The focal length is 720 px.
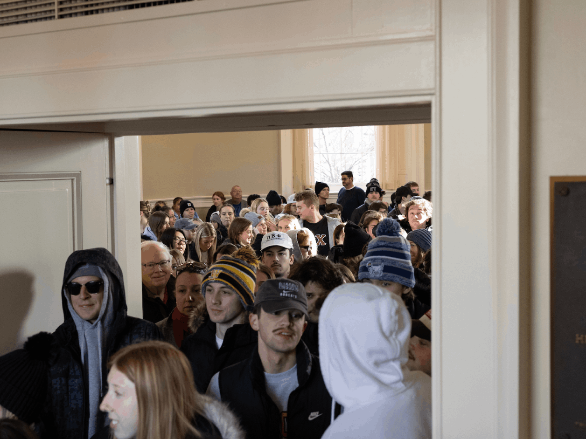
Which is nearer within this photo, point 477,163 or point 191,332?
point 477,163

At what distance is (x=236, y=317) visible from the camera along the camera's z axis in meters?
3.32

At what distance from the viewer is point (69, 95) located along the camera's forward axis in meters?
2.63

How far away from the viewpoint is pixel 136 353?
87.4 inches

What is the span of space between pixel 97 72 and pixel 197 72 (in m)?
0.42

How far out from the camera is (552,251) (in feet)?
6.61

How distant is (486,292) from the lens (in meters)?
2.04

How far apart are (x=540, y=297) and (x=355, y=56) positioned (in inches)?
34.5

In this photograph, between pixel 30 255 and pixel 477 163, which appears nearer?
pixel 477 163

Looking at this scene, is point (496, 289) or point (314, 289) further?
point (314, 289)

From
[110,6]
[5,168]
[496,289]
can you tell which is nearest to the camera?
[496,289]

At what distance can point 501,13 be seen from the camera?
2.01 m

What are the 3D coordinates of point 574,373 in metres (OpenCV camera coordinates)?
(0.76, 0.42, 2.02)

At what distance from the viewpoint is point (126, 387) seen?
2.17 m

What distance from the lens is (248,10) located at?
2379mm

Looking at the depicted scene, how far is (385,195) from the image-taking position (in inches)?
628

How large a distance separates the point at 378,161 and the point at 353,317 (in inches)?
566

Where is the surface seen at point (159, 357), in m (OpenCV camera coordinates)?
(-0.41, 0.43, 2.21)

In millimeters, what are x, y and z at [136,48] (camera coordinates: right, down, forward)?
(-560, -610, 2538)

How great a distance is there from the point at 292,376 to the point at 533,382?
3.15ft

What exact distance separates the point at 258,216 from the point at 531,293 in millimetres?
5791

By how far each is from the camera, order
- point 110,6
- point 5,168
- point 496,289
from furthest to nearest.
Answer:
point 5,168
point 110,6
point 496,289

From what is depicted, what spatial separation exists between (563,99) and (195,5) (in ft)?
3.98
